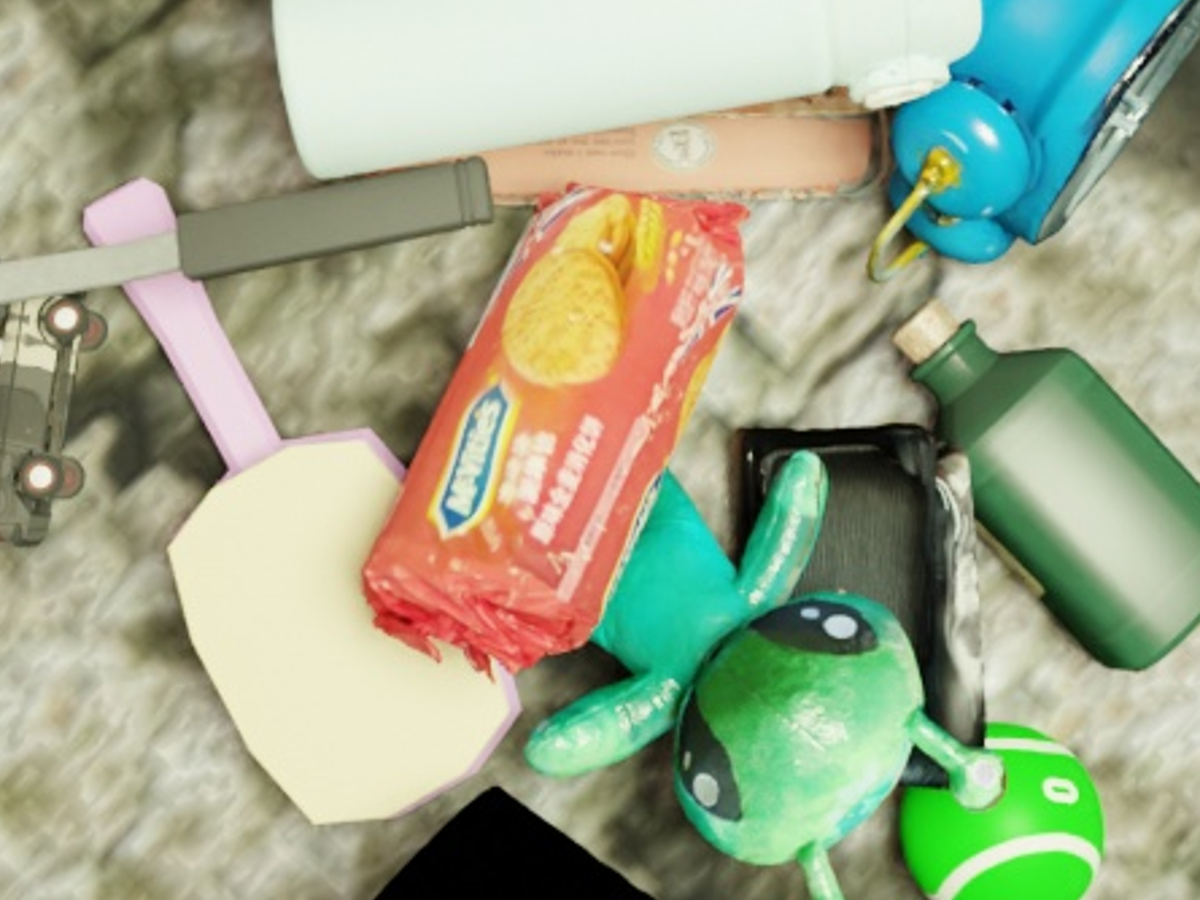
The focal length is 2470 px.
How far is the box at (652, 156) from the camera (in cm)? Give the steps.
Edge pixels: (490, 196), (879, 131)
Physical size parallel to the image plane: about 13.3 cm
Apparent size = sqrt((879 - 490)^2 + (196 - 131)^2) = 394 px
Distance = focal length * physical size / apparent size = 2470 * 13.3 / 394 = 83.4 cm
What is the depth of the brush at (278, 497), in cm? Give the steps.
Edge pixels: (108, 193), (424, 804)
Physical size parallel to the image plane: about 22.6 cm
Apparent size = sqrt((424 - 108)^2 + (804 - 193)^2) = 688 px
Distance = focal length * physical size / apparent size = 2470 * 22.6 / 688 = 81.1 cm
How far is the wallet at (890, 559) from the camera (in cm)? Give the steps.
Edge pixels: (932, 431), (934, 722)
Physical size parallel to the image plane: about 9.4 cm
Apparent size = sqrt((934 - 932)^2 + (722 - 431)^2) = 291 px
Distance = focal length * physical size / apparent size = 2470 * 9.4 / 291 = 79.8 cm
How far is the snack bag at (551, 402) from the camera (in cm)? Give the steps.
Edge pixels: (681, 202), (475, 667)
Physical size parallel to the image plane: about 16.1 cm
Apparent size = sqrt((681 - 475)^2 + (667 - 202)^2) = 509 px
Distance = focal length * physical size / apparent size = 2470 * 16.1 / 509 = 78.1 cm
